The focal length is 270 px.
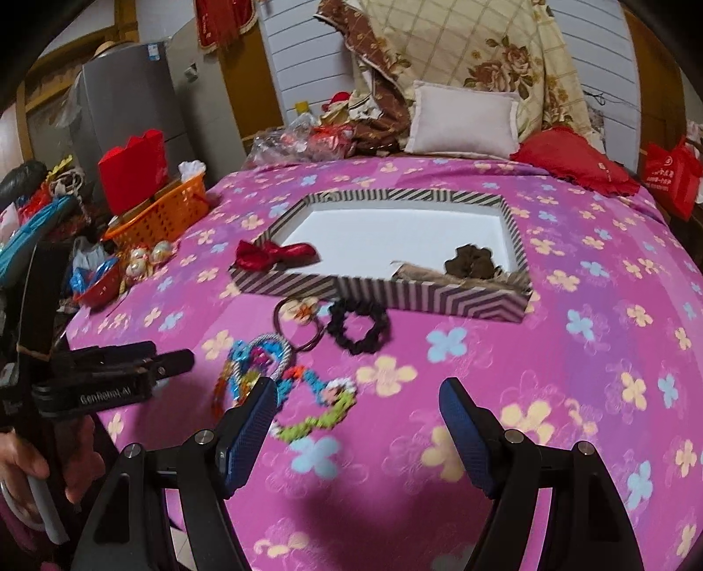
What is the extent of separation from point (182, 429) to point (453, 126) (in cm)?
105.3

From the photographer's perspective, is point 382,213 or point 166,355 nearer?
point 166,355

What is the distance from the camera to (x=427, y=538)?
0.383 feet

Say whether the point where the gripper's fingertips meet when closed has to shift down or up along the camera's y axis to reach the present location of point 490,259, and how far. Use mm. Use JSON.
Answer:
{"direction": "up", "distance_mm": 87}

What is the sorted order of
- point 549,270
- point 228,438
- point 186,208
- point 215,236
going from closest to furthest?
point 228,438 → point 549,270 → point 215,236 → point 186,208

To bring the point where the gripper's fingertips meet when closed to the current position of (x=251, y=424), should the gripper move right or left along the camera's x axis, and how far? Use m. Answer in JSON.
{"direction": "left", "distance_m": 0.037}

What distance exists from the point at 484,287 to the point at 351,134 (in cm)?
95.9

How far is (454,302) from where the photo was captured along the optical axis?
0.738 ft

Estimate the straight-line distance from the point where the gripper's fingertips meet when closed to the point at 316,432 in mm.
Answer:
81

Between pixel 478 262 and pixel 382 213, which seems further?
pixel 382 213

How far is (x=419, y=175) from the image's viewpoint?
0.491 metres

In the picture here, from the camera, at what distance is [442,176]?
0.495 metres

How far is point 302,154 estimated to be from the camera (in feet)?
3.044

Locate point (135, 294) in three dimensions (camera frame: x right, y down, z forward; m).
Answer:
(-0.435, -0.036, 0.411)

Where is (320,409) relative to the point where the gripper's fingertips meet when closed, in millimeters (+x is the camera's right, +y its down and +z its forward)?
(-26, 37, 68)

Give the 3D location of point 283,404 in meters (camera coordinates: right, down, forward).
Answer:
(-0.057, 0.075, 0.206)

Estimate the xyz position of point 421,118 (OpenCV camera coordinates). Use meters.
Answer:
(0.252, -0.724, 0.800)

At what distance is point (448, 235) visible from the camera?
0.335 metres

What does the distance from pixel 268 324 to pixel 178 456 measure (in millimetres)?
222

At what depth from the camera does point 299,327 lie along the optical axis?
0.869ft

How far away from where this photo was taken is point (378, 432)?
17.7cm

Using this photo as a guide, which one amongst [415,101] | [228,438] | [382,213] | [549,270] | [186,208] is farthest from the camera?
[415,101]

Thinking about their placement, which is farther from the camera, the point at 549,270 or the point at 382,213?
the point at 382,213

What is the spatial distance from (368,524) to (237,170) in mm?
1842

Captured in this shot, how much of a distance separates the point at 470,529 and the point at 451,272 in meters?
0.218

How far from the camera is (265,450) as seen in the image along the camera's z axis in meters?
0.178

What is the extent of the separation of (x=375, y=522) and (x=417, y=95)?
122.1 centimetres
